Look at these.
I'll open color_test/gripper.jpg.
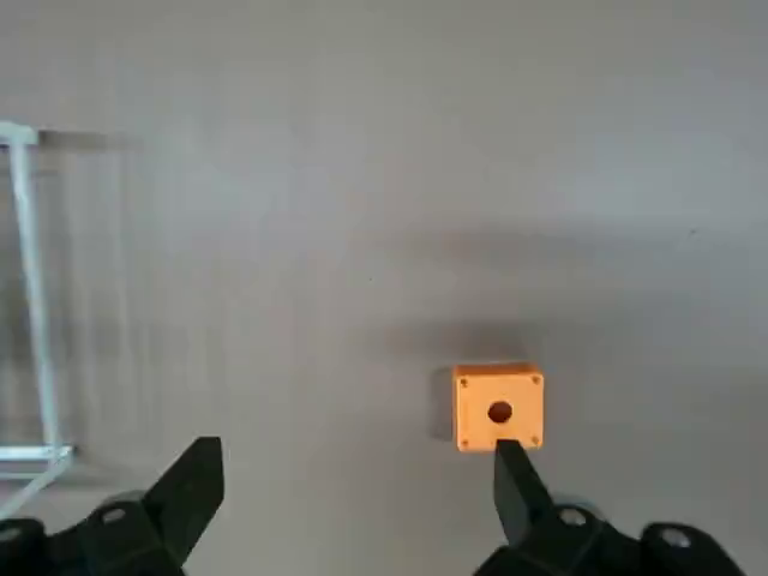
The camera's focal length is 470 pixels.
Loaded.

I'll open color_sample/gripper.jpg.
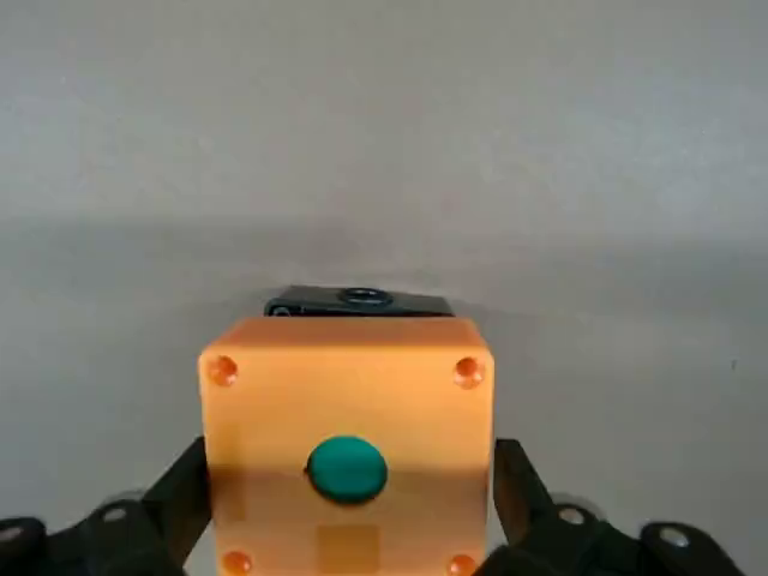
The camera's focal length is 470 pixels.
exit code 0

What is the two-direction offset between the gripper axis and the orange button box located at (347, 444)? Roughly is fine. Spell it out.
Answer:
Left one millimetre, then up fifteen millimetres
